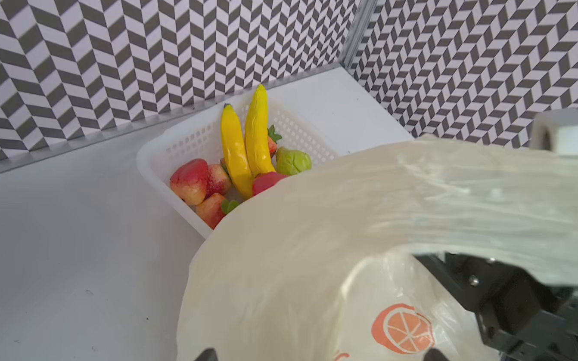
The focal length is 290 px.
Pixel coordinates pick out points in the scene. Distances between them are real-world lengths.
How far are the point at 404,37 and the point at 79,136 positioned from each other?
2.410ft

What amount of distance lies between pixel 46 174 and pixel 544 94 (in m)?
0.904

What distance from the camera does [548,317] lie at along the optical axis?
15.0cm

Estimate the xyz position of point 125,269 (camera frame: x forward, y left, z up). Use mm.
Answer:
(420, 225, -120)

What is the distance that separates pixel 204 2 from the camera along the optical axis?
0.517m

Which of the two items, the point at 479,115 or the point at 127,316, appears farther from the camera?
the point at 479,115

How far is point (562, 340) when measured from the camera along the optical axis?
0.159 metres

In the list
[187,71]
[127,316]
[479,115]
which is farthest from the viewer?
[479,115]

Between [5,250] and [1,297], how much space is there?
0.059 meters

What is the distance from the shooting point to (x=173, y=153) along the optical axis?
0.456m

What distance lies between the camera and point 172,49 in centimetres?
53.7

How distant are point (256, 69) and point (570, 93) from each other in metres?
0.644

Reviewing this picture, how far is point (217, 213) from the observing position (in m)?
0.450

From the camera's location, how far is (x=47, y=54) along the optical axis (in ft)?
1.423

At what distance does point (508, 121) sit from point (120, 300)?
80.4 cm

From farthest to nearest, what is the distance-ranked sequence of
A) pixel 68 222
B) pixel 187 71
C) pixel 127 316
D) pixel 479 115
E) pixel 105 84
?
pixel 479 115 → pixel 187 71 → pixel 105 84 → pixel 68 222 → pixel 127 316

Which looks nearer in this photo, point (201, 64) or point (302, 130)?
point (302, 130)

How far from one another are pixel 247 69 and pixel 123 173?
0.335 meters

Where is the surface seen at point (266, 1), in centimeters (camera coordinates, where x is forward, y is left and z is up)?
(59.0, 3.8, 32.2)

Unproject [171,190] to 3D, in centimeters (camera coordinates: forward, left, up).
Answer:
(39.5, 15.1, -1.6)

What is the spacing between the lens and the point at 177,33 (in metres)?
0.524

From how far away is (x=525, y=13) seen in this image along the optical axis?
54.0cm
